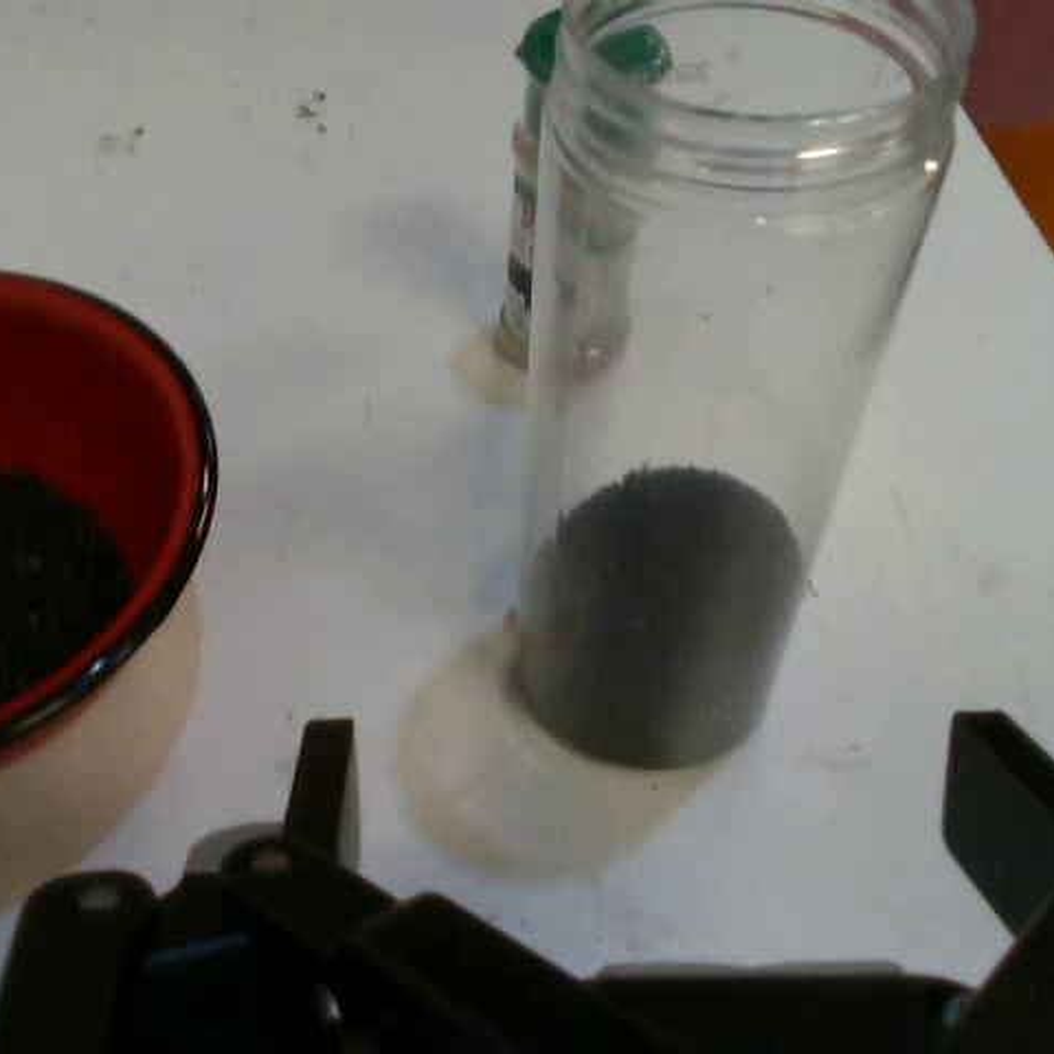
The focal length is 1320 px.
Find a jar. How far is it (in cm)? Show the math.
Position in the image: (694, 418)
Opposite edges: (530, 336), (867, 396)
Span in pixels = √((867 − 530)² + (396 − 336)²) = 342 px
Real span ≈ 6.0 cm
Depth = focal length × real span ÷ span in pixels = 1320 × 6.0 ÷ 342 = 23.2 cm
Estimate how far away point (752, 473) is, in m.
0.24
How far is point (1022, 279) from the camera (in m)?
0.42
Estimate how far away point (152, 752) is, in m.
0.33
